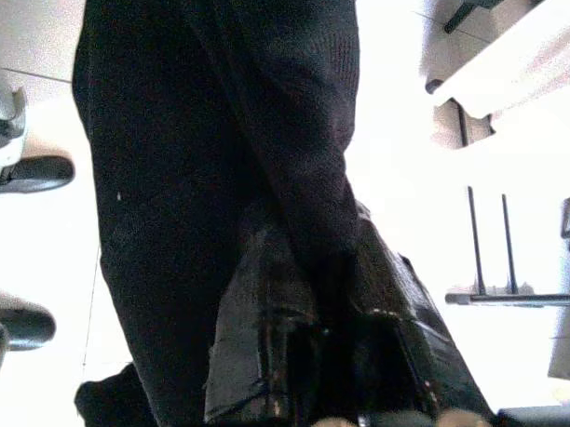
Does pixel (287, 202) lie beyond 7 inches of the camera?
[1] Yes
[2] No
2
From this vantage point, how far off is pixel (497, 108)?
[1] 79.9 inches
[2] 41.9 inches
2
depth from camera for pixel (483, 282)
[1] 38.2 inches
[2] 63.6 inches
1
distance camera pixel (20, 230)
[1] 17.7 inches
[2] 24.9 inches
2
